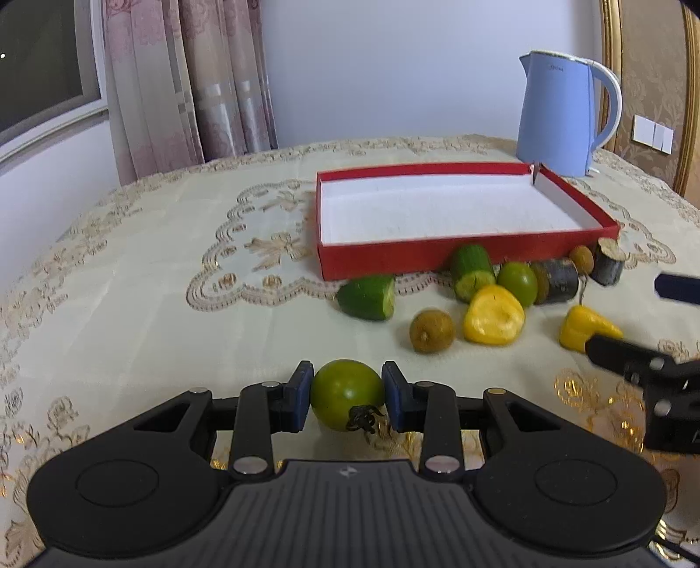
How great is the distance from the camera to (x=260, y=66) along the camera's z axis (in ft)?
3.51

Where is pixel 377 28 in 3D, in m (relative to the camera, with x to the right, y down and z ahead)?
(0.113, -1.003, 0.950)

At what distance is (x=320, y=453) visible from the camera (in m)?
0.16

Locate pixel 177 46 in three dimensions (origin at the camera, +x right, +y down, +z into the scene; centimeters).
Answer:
(-48.7, -70.0, 64.6)

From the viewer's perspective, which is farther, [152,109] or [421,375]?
[152,109]

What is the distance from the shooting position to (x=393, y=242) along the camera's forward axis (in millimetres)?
249

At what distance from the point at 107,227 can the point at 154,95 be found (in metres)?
0.51

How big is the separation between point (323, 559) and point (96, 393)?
0.24 metres

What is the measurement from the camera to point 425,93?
1.08 metres

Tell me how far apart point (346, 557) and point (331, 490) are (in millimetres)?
17

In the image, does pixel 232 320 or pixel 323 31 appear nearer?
pixel 232 320

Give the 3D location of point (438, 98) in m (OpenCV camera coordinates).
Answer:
(0.351, -0.749, 1.081)

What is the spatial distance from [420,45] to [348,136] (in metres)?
0.49

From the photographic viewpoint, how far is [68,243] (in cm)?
41.5

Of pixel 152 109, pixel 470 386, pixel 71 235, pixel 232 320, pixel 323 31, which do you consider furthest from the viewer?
pixel 323 31

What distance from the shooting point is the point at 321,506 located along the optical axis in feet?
0.16

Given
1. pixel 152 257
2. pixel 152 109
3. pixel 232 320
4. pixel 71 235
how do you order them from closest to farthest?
1. pixel 232 320
2. pixel 152 257
3. pixel 71 235
4. pixel 152 109

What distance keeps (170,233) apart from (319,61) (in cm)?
110.6

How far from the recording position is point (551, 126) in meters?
0.45

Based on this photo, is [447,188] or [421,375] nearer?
[421,375]

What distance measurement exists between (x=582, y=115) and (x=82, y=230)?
3.092 ft

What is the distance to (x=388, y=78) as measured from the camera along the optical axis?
1.08 meters

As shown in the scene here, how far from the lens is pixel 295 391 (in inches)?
4.09
